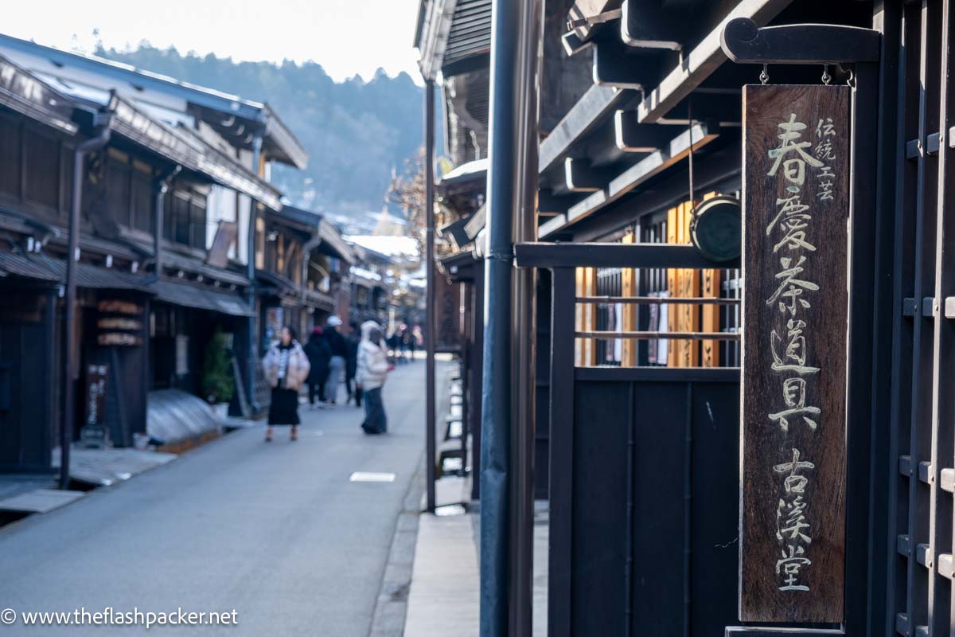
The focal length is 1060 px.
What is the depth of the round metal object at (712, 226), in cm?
486.7
